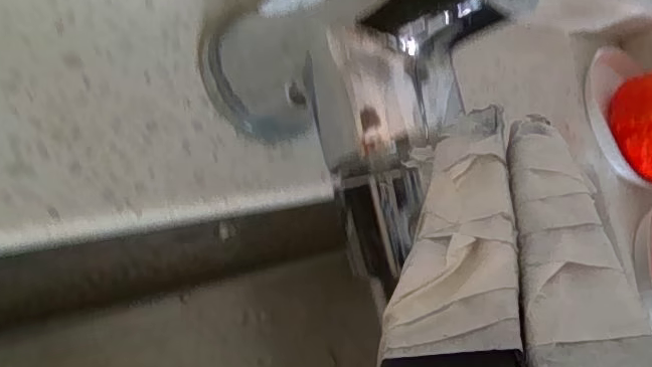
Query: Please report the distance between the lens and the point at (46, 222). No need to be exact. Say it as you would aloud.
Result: Eighteen centimetres.
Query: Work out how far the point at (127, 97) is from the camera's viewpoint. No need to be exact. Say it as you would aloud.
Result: Twenty centimetres.
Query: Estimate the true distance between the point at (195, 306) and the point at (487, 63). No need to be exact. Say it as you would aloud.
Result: Twenty-three centimetres.
